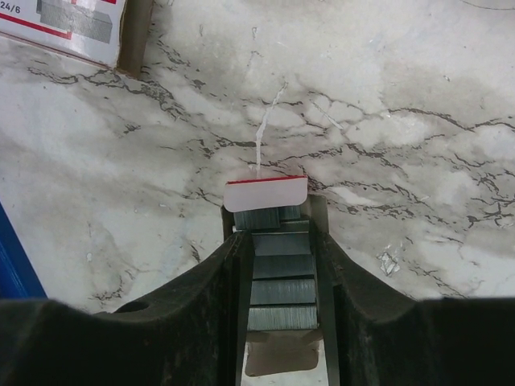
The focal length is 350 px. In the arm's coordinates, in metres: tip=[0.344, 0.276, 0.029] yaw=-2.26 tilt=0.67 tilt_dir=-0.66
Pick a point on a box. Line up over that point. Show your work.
Box: at (93, 30)
Spot straight below the gripper: (283, 237)
Gap right in the picture ≈ -0.067 m
Gap up in the picture ≈ 0.083 m
Picture right, in the arm's axes = (cos(yaw), sin(yaw)) = (cos(-2.26), sin(-2.26)) = (-0.636, -0.772)
Picture up, in the arm's axes = (-sin(yaw), cos(yaw)) = (0.772, -0.636)
Move = gap right · picture right + gap up · picture up = -0.067 · (-0.636, -0.772) + 0.083 · (0.772, -0.636) = (0.107, -0.001) m
Target = tip + move = (0.344, 0.276) + (0.107, -0.001) = (0.451, 0.275) m
Length of the move = √(0.107² + (-0.001)²) = 0.107 m
Lined up already (within 0.02 m)? 0.107 ≥ 0.02, so no
